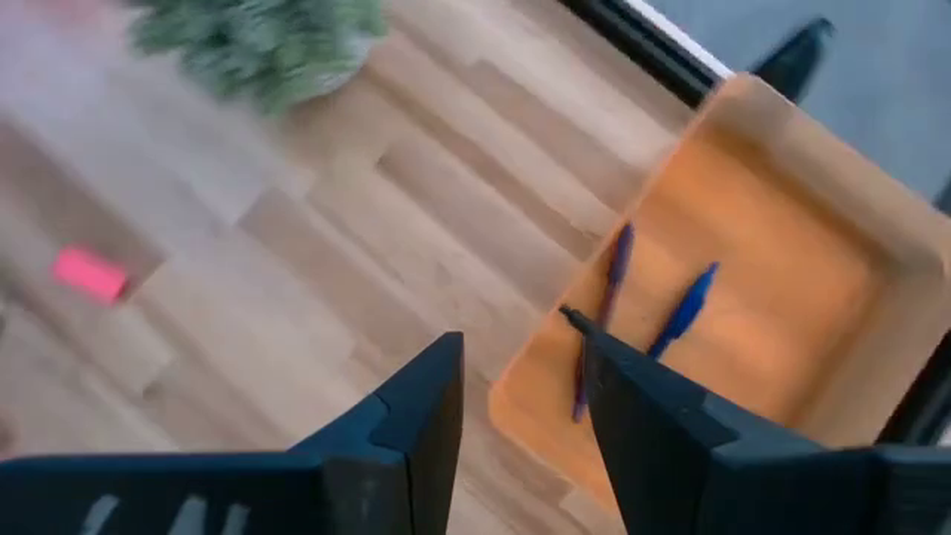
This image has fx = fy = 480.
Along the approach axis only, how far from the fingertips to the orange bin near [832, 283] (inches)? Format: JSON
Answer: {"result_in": 8.7}
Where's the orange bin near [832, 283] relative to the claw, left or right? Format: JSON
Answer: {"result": "right"}
